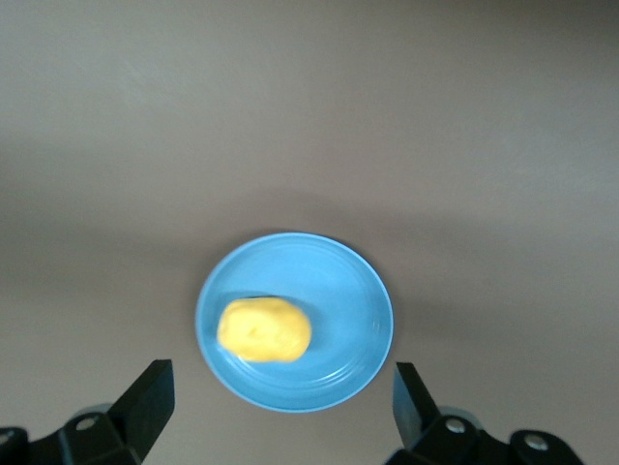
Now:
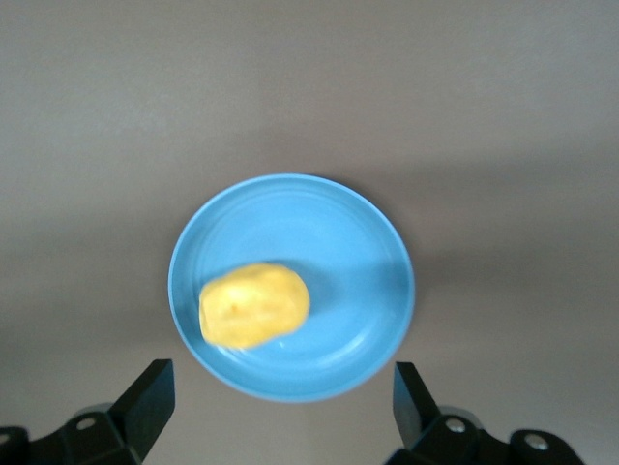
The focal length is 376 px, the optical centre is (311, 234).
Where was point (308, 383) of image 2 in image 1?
[289, 398]
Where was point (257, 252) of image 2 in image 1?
[275, 286]
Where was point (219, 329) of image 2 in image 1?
[237, 344]
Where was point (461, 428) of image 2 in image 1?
on the gripper
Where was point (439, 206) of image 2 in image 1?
[423, 281]
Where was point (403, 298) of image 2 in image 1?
[381, 346]
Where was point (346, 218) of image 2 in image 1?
[352, 275]
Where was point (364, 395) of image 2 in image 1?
[330, 417]
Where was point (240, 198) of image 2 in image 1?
[274, 242]
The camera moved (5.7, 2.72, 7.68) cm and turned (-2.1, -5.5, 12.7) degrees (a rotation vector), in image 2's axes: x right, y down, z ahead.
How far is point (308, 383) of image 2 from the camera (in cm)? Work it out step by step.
In image 1: (289, 398)
Lens distortion: small
With the camera's turn undone = (289, 398) rotated by (2.1, 5.5, -12.7) degrees = (360, 379)
Disparity in x = 360 − 308 = 52 px
Pixels from centre = 360 − 311 = 49 px
Depth = (focal length × move right − pixels from centre × move ahead) ÷ disparity = (376 × 5.7 − 49 × 7.68) ÷ 52 = (2143.2 − 376.32) ÷ 52 = 1766.88 ÷ 52 = 34.0 cm
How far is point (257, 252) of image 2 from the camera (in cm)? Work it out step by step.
In image 1: (275, 286)
Lens distortion: small
With the camera's turn undone = (275, 286) rotated by (2.1, 5.5, -12.7) degrees = (322, 275)
Disparity in x = 322 − 257 = 65 px
Pixels from centre = 322 − 311 = 11 px
Depth = (focal length × move right − pixels from centre × move ahead) ÷ disparity = (376 × 5.7 − 11 × 7.68) ÷ 65 = (2143.2 − 84.48) ÷ 65 = 2058.72 ÷ 65 = 31.7 cm
